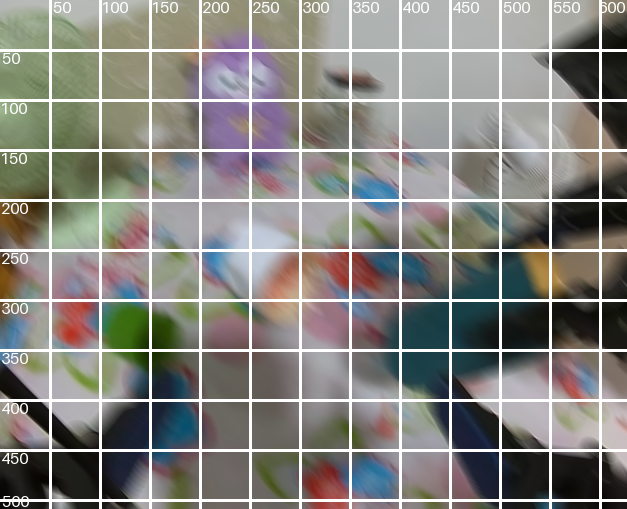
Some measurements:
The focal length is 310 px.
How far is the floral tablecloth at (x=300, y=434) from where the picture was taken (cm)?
19 cm
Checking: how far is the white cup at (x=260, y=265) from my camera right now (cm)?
23 cm
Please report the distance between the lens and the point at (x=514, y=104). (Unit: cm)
73 cm
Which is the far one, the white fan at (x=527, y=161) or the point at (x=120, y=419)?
the white fan at (x=527, y=161)
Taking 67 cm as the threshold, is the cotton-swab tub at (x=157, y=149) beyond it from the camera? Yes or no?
no
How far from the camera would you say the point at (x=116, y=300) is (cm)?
27 cm
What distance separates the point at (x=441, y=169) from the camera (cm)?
50 cm
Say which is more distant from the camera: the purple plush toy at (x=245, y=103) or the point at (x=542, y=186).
the point at (x=542, y=186)
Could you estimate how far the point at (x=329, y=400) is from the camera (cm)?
21 cm
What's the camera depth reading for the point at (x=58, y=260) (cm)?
31 cm
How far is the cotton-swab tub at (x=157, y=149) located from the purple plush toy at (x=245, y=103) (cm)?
16 cm
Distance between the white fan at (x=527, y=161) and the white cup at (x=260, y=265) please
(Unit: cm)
73 cm
